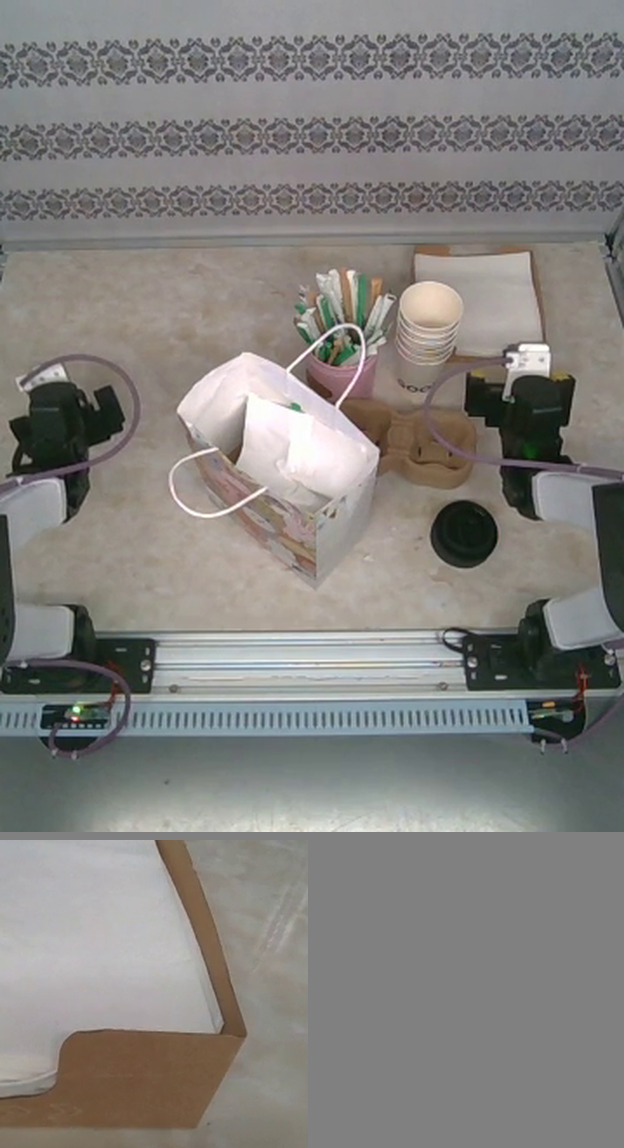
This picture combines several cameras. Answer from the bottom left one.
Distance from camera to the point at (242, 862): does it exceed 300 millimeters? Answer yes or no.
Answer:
Yes.
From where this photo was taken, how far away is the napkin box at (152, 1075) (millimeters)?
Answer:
~197 millimeters.
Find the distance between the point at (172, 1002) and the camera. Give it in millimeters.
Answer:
~208 millimeters.
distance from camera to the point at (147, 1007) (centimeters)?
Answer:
~20.3 centimeters.
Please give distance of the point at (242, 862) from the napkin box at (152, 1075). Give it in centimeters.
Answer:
~23.8 centimeters.
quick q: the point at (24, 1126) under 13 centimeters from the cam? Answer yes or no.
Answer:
No.
